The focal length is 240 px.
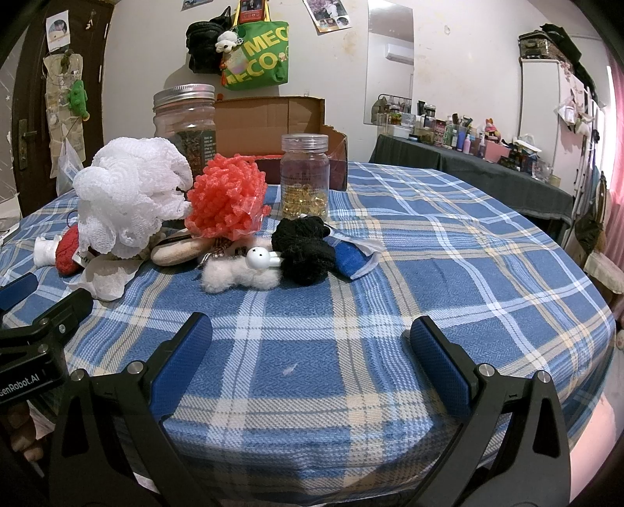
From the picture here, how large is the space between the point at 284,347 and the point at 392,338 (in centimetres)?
5.1

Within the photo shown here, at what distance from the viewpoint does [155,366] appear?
6.2 cm

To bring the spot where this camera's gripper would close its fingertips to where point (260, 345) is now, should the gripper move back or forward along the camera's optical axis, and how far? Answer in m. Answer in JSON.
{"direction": "back", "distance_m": 0.029}

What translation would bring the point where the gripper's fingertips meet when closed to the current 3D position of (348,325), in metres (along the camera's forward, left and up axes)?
(-0.016, -0.018, -0.001)

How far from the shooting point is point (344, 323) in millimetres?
115

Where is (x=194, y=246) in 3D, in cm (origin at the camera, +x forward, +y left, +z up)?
(14.2, 7.4, 0.2)

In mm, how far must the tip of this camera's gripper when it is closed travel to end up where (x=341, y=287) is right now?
25

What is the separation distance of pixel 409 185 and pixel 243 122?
37.4 centimetres

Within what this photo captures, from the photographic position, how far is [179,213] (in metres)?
0.134

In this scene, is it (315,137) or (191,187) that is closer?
(191,187)

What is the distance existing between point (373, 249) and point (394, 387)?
0.293 ft

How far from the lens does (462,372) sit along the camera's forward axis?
0.199ft

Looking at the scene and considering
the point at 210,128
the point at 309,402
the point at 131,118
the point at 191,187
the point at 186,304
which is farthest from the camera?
the point at 131,118

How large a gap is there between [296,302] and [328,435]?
0.073m

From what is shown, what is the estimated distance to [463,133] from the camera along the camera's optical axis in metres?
1.088

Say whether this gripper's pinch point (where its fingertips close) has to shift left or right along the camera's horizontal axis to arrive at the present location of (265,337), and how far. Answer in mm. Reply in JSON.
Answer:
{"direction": "left", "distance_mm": 22}

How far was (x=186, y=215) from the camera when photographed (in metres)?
0.136

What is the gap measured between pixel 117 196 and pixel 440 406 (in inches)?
7.35

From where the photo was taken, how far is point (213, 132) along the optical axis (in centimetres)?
18.1

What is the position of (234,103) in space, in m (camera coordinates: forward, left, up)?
(0.448, 0.167, 0.322)

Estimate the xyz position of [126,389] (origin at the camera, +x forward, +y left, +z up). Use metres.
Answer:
(0.048, 0.057, -0.043)

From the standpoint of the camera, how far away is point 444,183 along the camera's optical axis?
1.292 ft

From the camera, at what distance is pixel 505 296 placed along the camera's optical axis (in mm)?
129

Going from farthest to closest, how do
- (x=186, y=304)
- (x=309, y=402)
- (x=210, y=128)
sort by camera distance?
(x=210, y=128)
(x=186, y=304)
(x=309, y=402)

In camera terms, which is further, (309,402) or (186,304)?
(186,304)

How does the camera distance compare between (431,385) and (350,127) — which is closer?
(431,385)

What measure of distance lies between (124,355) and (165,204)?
3.55 inches
